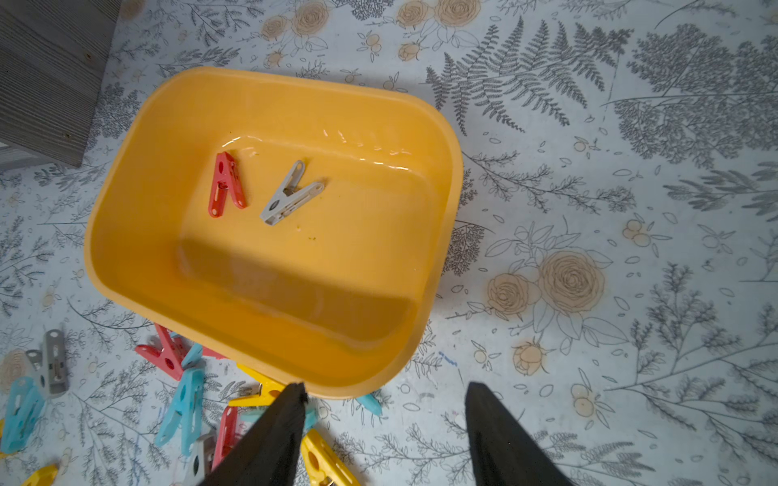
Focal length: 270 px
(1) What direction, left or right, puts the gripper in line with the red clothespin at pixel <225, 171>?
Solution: left
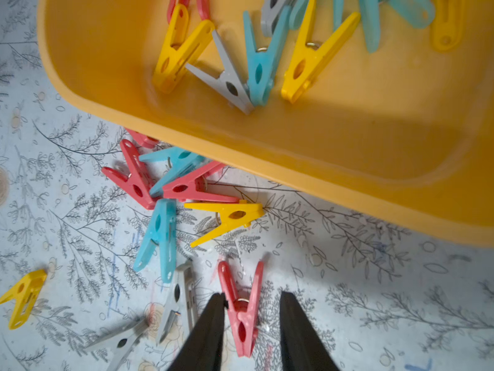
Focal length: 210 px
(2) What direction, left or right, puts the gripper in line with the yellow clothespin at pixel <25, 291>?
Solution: left
